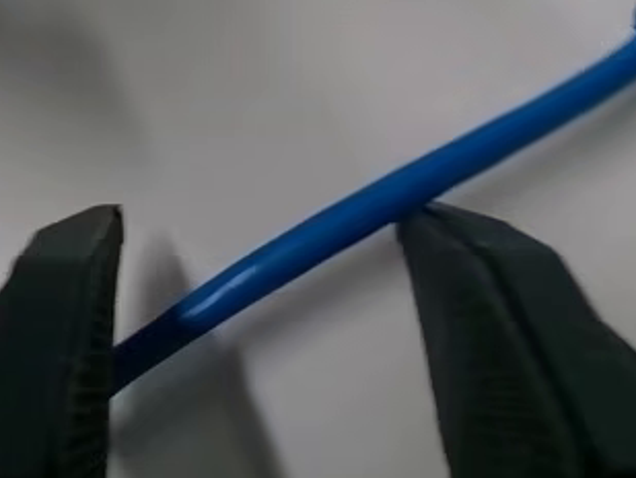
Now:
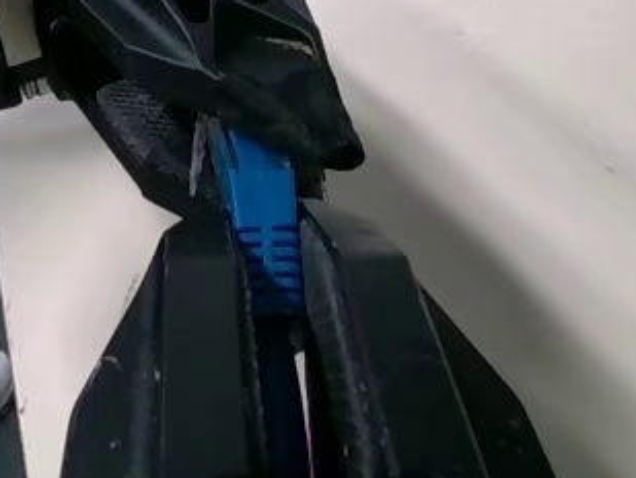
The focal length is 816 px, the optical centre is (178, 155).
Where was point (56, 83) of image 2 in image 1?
out of view
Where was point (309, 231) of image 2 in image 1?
on the gripper
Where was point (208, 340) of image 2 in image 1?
on the gripper
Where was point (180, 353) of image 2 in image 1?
on the gripper
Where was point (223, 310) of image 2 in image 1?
on the gripper
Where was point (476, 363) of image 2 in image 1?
on the gripper
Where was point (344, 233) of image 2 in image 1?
on the gripper
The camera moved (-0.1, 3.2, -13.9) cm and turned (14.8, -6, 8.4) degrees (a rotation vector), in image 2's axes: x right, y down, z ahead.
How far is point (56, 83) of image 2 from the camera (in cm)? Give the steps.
Match in image 1: out of view, so can't triangulate
Depth by eye ≈ 17.6 cm
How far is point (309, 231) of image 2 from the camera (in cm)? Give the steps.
Match in image 1: it moves with the camera, so can't triangulate
Depth by eye ≈ 8.4 cm
